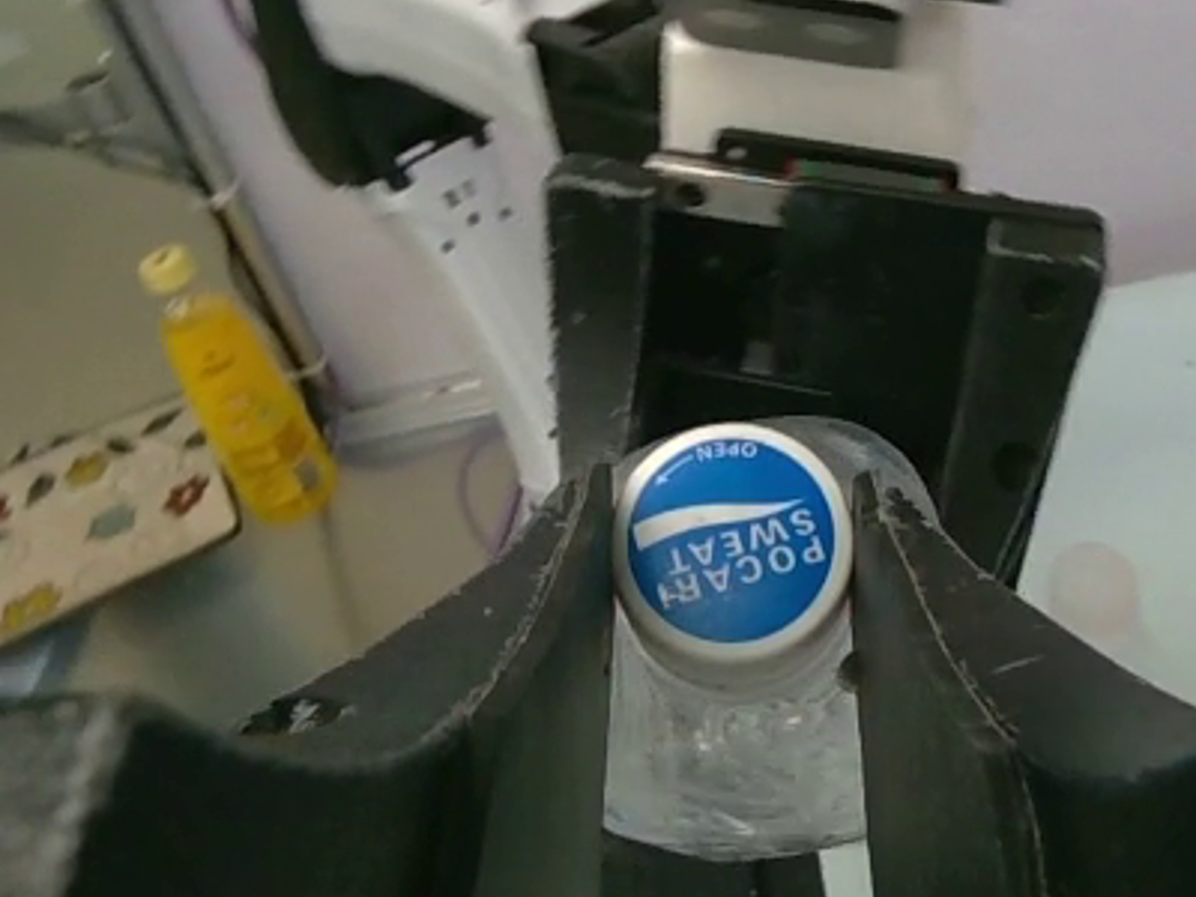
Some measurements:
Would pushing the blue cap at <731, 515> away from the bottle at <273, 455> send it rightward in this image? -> Yes
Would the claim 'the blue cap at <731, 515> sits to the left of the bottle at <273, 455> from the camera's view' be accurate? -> No
